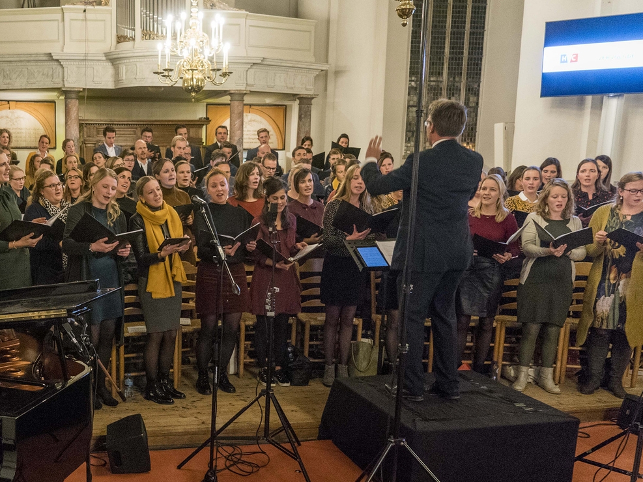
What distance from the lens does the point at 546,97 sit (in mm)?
9706

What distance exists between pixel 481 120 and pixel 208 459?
38.3 ft

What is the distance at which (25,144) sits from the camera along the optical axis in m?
13.5

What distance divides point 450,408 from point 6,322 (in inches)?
88.0

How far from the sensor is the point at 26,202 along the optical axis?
5.73 m

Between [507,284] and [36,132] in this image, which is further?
[36,132]

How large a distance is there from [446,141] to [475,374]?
169 cm

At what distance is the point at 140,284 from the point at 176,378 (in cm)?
78

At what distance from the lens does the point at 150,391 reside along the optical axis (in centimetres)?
424

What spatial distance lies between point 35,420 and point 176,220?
2.06m

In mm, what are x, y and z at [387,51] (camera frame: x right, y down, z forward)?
(1373, -3950, 13461)

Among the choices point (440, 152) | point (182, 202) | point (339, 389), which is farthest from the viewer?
point (182, 202)

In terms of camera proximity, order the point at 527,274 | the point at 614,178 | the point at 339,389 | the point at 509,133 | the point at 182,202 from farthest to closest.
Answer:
the point at 509,133, the point at 614,178, the point at 182,202, the point at 527,274, the point at 339,389

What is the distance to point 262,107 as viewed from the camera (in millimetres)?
13915

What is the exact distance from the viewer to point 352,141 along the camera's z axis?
1250 centimetres

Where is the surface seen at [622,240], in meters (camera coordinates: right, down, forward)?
(1.99, -0.01, 4.28)

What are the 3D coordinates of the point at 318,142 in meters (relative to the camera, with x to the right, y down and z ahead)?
(-0.07, -2.01, 13.12)

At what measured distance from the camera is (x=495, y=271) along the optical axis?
4.56 metres

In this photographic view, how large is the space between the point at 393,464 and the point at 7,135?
7.69 meters

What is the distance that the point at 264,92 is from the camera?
11.9 meters

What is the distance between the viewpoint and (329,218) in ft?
14.6

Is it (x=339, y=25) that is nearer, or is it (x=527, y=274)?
(x=527, y=274)
